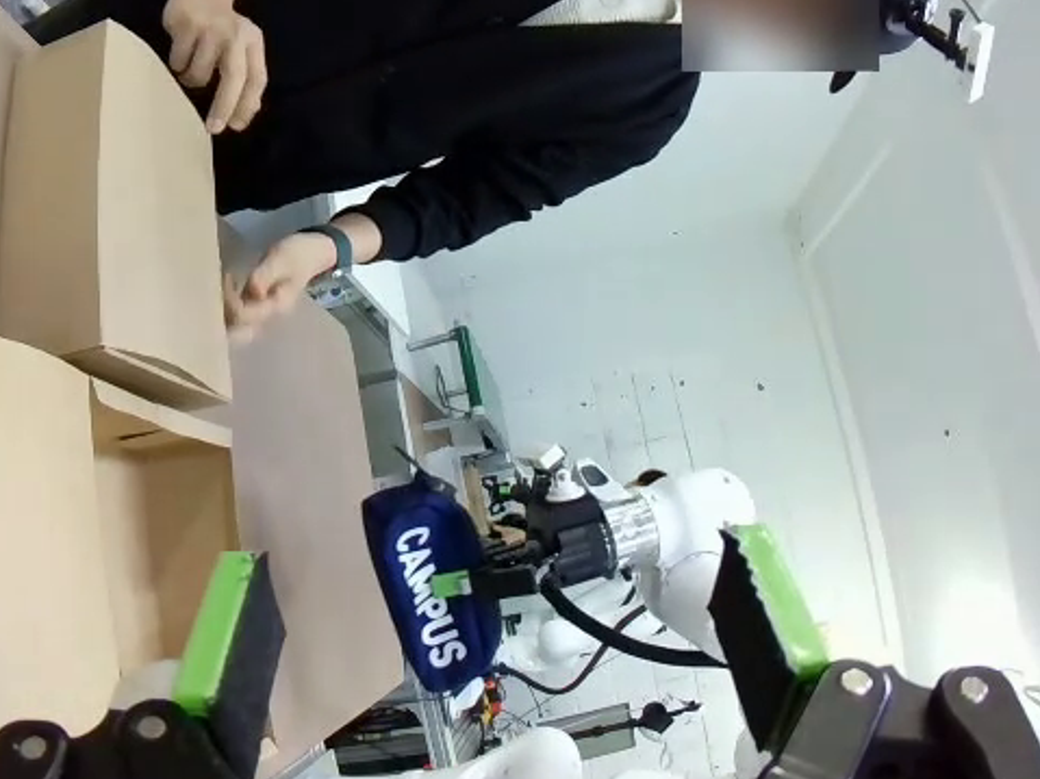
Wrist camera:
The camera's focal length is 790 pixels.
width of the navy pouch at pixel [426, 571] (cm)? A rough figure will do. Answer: 9 centimetres or so.
